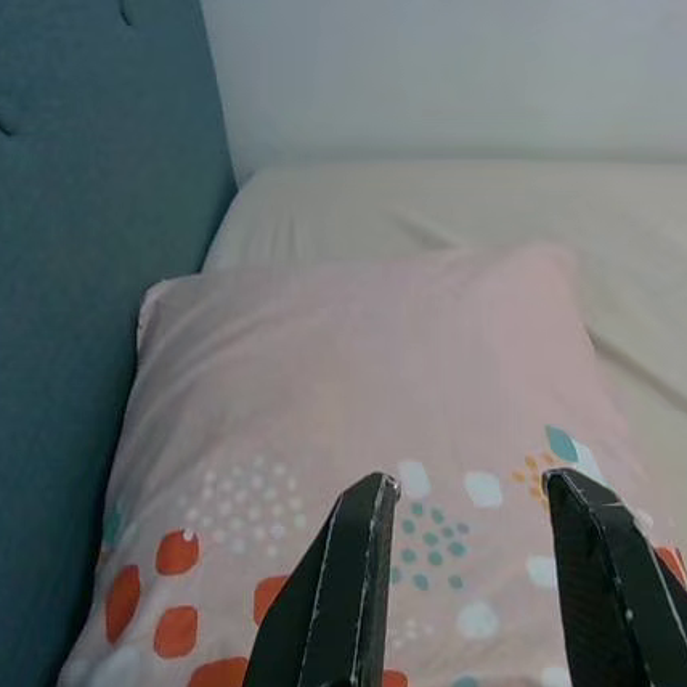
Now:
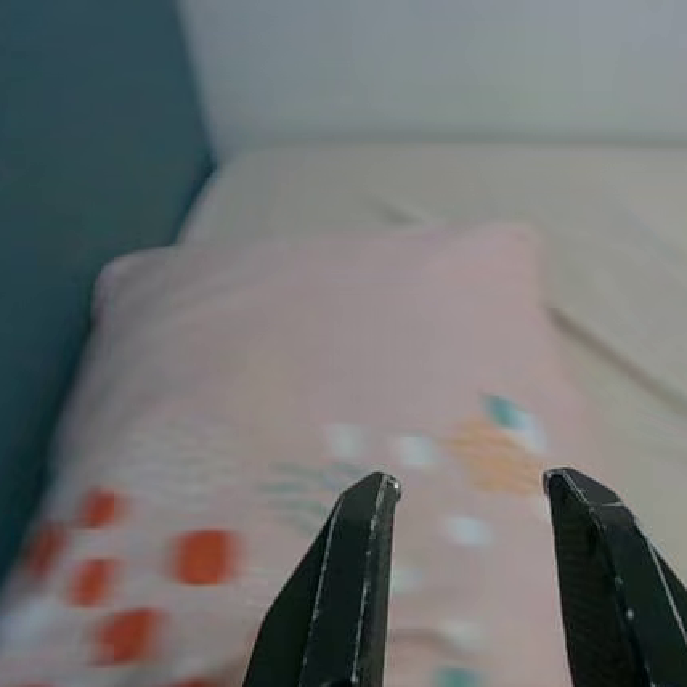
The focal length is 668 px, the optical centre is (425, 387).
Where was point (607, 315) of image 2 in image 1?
[640, 334]
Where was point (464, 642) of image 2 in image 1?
out of view
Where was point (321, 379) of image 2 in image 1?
[380, 414]
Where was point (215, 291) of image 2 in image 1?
[264, 322]
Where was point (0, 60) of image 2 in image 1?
[52, 96]
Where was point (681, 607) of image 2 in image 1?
on the gripper
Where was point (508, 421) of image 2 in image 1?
[568, 454]
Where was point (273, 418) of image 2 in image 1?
[337, 455]
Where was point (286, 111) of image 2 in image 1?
[308, 128]
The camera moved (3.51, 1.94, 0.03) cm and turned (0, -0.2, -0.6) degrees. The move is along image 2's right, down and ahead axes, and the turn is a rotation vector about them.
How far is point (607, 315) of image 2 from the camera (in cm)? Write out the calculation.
Match in image 1: (640, 334)
Lens distortion: small
Corrected for the turn = (640, 334) rotated by (0, 0.2, 0.6) degrees = (643, 336)
Parallax in x = 643 − 607 = 36 px
Pixels from centre = 643 − 425 = 218 px
Depth = (focal length × move right − pixels from centre × move ahead) / parallax = (668 × 3.51 − 218 × 0.03) / 36 = (2344.68 − 6.54) / 36 = 2338.14 / 36 = 64.9 cm
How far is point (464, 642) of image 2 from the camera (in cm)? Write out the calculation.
Match in image 1: out of view, so can't triangulate
Estimated depth ≈ 27.1 cm
